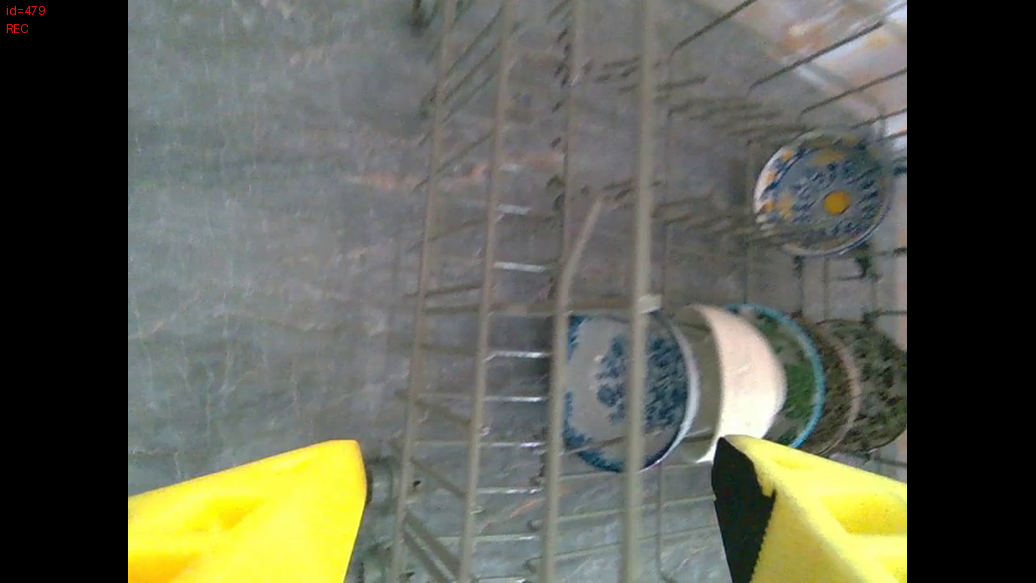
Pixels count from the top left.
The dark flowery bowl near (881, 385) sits 435 mm from the gripper's fingertips.
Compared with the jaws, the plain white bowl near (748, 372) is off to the right.
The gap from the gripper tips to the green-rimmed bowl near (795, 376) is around 337 mm.
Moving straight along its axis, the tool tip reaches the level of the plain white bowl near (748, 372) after 202 mm.
